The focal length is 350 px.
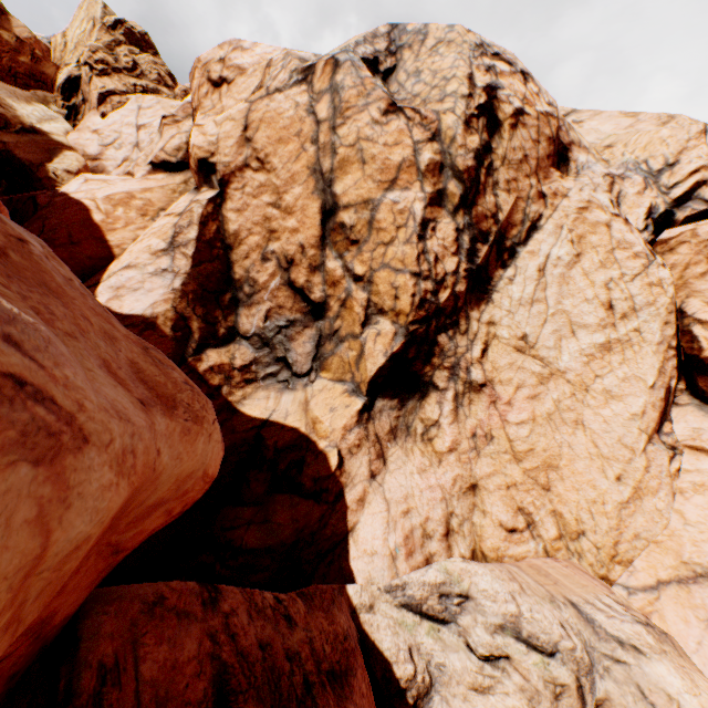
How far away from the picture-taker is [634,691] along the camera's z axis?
9.05 meters

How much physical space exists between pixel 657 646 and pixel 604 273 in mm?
14677

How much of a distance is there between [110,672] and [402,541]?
9.11 metres

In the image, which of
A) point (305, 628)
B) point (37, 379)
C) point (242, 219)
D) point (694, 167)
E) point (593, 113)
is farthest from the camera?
point (593, 113)

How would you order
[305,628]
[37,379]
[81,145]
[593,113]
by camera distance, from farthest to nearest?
[593,113] > [81,145] > [305,628] > [37,379]

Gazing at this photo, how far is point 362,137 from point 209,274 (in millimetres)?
9143

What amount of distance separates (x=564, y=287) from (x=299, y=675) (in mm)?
18013

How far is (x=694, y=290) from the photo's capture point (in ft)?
58.9

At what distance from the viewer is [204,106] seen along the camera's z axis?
63.2 ft

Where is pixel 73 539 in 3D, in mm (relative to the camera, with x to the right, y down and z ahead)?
(-2301, 1520, 2904)

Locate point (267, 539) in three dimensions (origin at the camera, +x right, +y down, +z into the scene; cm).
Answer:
(-286, 610, 1165)

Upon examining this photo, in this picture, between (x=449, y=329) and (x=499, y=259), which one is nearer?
(x=449, y=329)

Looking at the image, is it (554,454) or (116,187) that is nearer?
(554,454)

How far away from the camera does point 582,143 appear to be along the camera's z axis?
20.3 m

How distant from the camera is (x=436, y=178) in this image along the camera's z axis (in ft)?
50.3

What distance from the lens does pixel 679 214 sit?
63.6ft

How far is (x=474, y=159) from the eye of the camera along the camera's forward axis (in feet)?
50.4

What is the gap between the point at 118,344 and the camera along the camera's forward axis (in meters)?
5.55

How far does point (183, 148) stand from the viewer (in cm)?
2112

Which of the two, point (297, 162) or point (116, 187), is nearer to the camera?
point (297, 162)

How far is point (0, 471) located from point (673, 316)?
23.4 m

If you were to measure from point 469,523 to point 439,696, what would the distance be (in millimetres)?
5652

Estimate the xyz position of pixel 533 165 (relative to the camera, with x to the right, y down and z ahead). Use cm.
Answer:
(869, -912, 1711)
